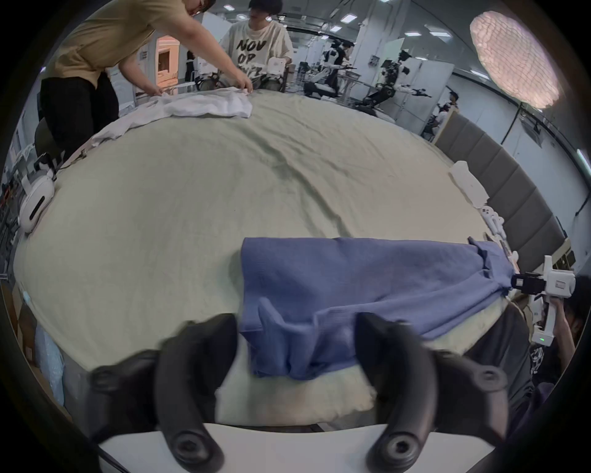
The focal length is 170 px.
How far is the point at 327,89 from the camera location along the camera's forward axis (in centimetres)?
279.7

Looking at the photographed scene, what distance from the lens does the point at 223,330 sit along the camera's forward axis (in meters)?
0.08

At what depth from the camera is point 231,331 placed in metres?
0.09

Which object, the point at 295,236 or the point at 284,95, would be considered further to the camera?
the point at 284,95

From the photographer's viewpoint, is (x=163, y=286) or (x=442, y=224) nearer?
(x=163, y=286)

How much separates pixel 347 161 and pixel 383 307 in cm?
29.2

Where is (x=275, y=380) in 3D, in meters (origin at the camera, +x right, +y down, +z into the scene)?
(-0.017, 0.114, 0.107)

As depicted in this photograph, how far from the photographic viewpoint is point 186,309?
0.12 meters

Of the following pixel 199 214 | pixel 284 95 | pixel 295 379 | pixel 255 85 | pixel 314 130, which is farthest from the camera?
pixel 255 85

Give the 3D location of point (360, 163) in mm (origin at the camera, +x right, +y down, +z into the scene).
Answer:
(140, -157, 339)

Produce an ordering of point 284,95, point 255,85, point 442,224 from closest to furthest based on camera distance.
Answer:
1. point 442,224
2. point 284,95
3. point 255,85

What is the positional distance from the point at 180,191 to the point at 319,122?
0.45 metres

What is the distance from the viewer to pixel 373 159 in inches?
14.74

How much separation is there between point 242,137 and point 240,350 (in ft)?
1.18

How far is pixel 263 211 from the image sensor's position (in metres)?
0.20

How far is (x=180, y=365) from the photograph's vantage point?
0.141ft

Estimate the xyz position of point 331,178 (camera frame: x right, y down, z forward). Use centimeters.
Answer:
(6.0, -9.7, 27.7)

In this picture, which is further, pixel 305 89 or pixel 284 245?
pixel 305 89

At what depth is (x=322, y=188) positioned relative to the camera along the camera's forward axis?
0.26m

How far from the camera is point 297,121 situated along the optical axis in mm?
430

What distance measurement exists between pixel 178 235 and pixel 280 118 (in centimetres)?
42.9

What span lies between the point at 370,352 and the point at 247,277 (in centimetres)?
11.3

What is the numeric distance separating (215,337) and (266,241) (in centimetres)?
10.4
